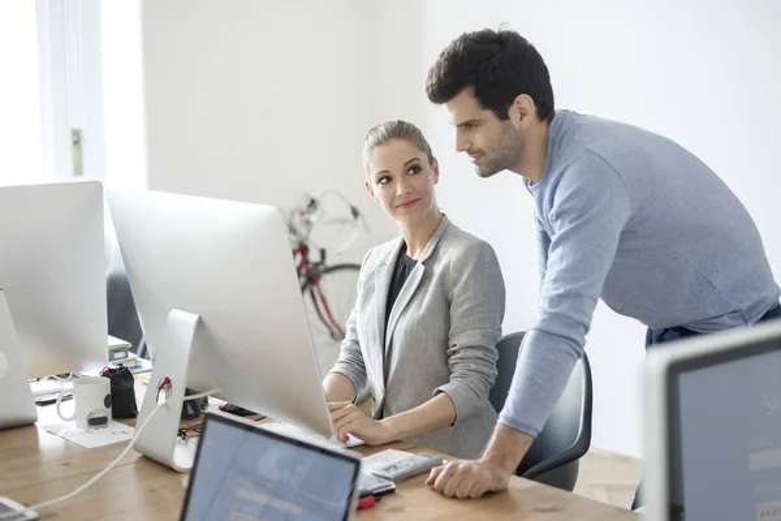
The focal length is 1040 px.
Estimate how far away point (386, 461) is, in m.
1.862
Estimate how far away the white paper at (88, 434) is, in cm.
210.2
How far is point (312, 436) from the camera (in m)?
1.970
